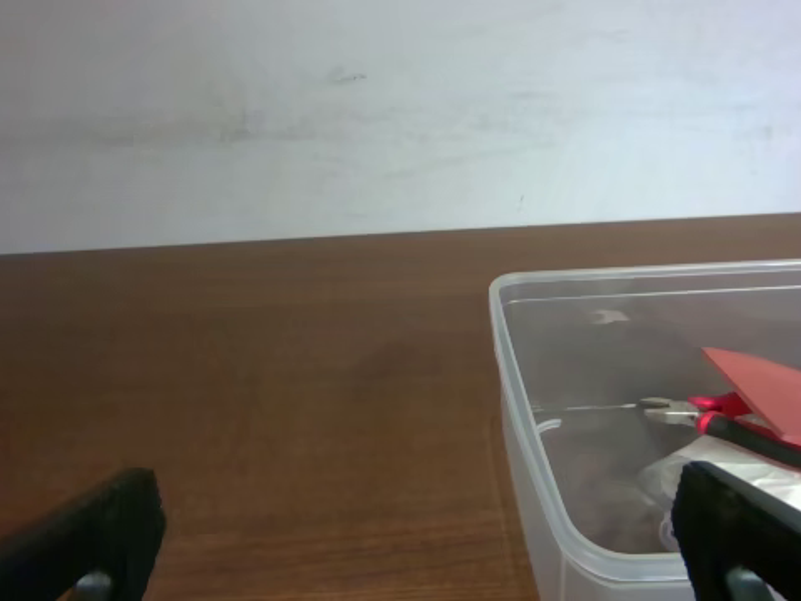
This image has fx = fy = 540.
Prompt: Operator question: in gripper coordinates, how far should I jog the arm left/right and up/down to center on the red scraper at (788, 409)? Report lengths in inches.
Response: Right: 7.3in, then down: 3.8in

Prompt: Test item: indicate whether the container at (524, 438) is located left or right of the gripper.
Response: Right

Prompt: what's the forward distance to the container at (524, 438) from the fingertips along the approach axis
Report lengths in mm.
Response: 92mm

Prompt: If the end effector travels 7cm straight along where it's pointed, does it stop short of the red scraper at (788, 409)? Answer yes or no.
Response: Yes

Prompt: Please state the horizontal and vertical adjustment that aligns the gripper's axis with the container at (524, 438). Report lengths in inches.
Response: Right: 1.6in, then down: 2.6in

